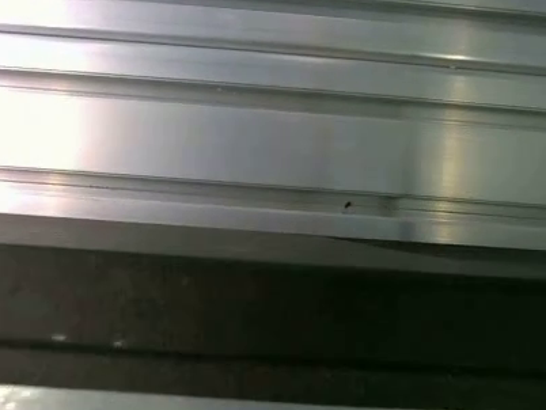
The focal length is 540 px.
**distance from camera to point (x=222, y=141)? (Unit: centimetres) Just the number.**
22.3

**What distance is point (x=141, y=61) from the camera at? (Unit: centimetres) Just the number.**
21.7

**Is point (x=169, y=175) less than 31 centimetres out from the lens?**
Yes

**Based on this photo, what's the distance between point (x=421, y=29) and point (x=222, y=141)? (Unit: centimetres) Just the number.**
9.2

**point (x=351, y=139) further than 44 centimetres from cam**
No

